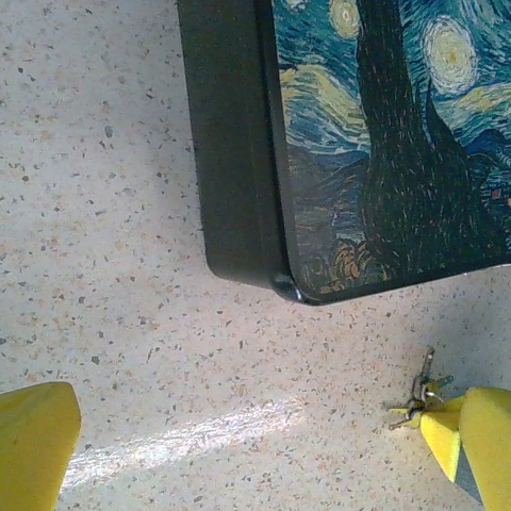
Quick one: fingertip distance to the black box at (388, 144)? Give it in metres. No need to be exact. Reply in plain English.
It's 0.11 m.

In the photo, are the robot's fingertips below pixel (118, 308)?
Yes.

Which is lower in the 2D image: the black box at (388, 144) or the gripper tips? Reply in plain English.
The gripper tips are lower in the 2D image.

